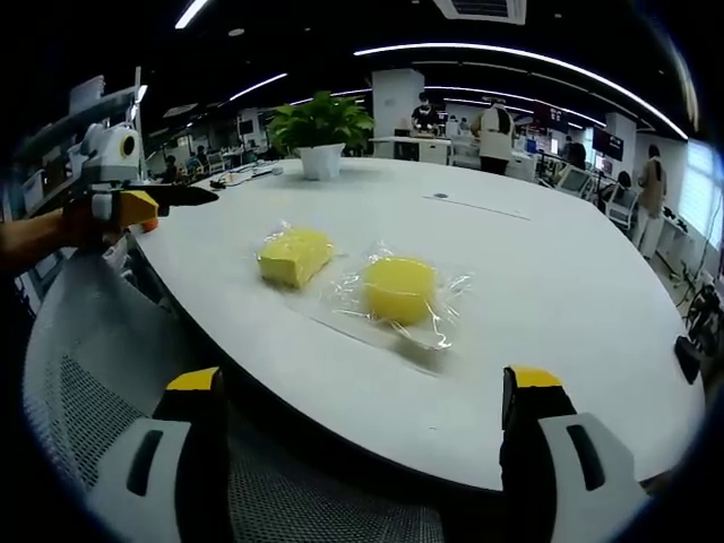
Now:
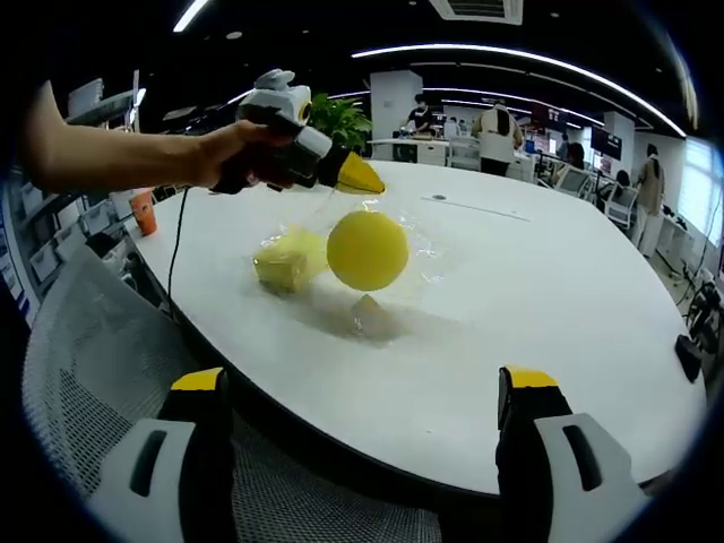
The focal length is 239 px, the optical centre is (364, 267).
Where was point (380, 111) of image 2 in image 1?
[382, 109]
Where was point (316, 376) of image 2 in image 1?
[320, 373]
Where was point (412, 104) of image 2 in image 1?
[414, 102]
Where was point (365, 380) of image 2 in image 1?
[370, 377]
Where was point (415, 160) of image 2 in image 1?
[417, 158]
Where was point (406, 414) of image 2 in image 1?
[410, 411]
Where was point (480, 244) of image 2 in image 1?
[482, 243]
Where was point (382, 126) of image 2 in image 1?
[384, 123]
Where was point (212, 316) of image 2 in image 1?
[214, 312]
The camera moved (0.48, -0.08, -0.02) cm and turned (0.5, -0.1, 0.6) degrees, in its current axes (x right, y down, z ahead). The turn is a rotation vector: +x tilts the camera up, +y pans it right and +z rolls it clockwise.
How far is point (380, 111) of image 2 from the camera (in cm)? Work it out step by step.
Match in image 1: (382, 109)
Lens distortion: too large to triangulate
Depth ≈ 474.9 cm
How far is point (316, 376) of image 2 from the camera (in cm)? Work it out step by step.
Match in image 1: (320, 373)
Lens distortion: too large to triangulate
Depth ≈ 19.6 cm
